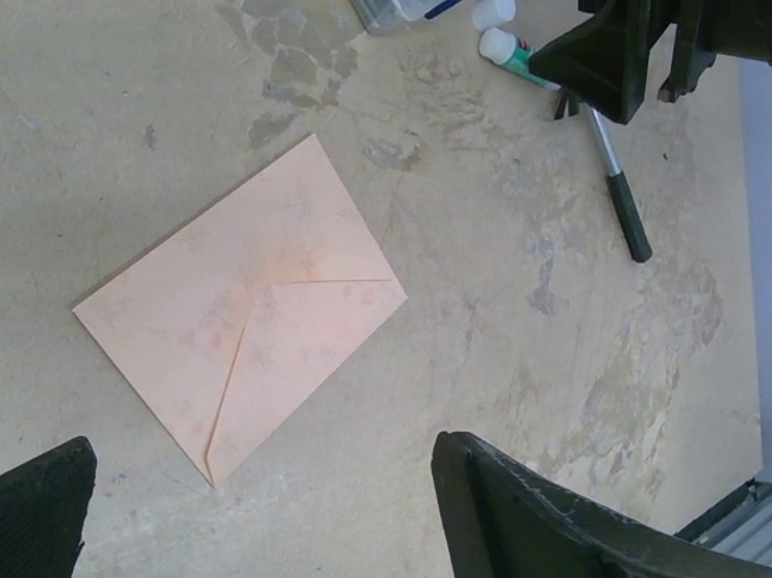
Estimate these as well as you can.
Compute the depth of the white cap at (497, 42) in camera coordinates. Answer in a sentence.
The z-distance from the camera to the white cap at (497, 42) is 39.4 centimetres.
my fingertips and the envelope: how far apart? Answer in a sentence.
The separation between the fingertips and the envelope measures 16.4 centimetres.
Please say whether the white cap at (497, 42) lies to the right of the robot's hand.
yes
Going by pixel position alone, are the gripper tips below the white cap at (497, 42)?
Yes.
